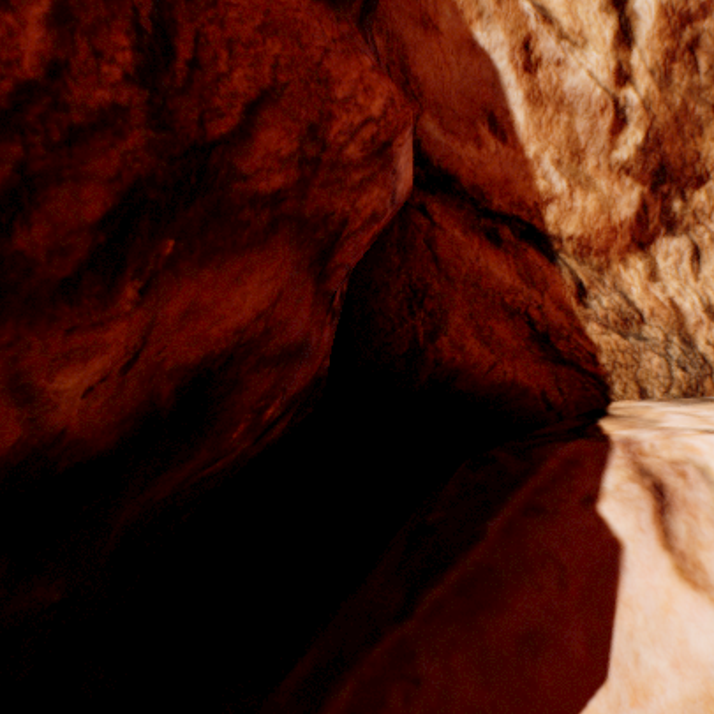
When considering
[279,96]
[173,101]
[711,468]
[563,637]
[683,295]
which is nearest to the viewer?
[173,101]

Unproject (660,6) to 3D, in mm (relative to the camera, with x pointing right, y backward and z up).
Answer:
(4102, -7730, 4787)

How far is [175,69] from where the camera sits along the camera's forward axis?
311 centimetres

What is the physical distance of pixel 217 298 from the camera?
11.6 feet

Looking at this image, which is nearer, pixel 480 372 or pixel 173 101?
pixel 173 101

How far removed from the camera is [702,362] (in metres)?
8.53

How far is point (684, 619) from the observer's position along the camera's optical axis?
4.69 meters

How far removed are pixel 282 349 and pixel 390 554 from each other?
221cm

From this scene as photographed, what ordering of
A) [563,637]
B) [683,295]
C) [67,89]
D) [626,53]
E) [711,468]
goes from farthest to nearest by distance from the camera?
[683,295] > [626,53] > [711,468] > [563,637] > [67,89]

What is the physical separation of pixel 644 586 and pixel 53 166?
521 cm

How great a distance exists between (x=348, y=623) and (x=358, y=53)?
175 inches

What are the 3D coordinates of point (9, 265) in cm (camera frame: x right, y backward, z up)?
(-158, -248, 42)

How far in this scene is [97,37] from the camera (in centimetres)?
269

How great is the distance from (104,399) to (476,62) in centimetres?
665

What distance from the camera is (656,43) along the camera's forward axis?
25.6 feet

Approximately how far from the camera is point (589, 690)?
14.0 feet

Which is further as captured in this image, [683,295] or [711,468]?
[683,295]

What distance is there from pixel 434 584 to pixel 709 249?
6.85 meters

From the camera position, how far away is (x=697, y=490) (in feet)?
17.9

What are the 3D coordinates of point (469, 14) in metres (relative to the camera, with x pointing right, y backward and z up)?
(1.45, -7.29, 4.47)

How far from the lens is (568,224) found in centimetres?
789

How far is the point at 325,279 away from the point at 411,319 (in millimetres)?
2657

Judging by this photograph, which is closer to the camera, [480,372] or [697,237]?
[480,372]
